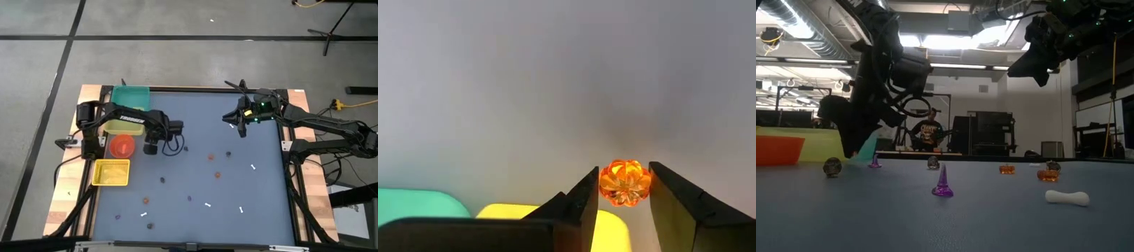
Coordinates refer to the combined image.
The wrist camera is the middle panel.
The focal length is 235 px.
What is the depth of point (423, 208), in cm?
17.6
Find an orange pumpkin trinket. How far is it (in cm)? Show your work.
Position in the image: (623, 182)
Edge pixels: (625, 159), (625, 206)
Apparent span = 206 − 159 = 47 px
Actual span ≈ 2.1 cm
Depth = focal length × actual span / apparent span = 235 × 2.1 / 47 = 10.5 cm
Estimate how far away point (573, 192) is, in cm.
7.3
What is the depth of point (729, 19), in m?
0.077
